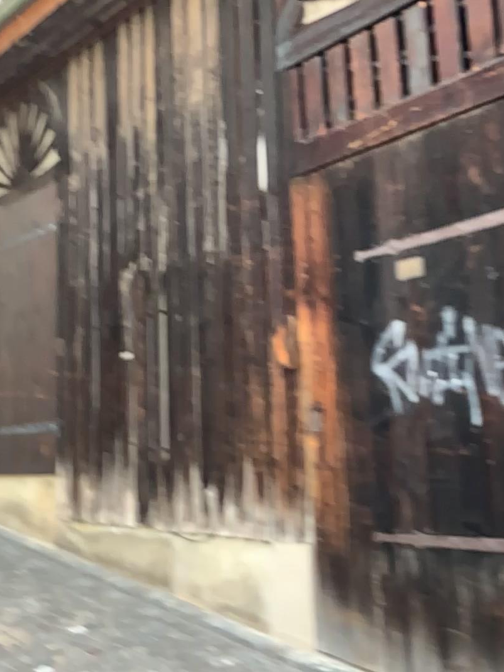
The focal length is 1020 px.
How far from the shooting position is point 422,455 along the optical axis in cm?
475

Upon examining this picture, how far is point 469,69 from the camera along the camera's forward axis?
4563 millimetres

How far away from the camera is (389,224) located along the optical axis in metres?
4.94

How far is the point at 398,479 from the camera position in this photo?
487 cm

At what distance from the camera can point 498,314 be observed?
440 centimetres
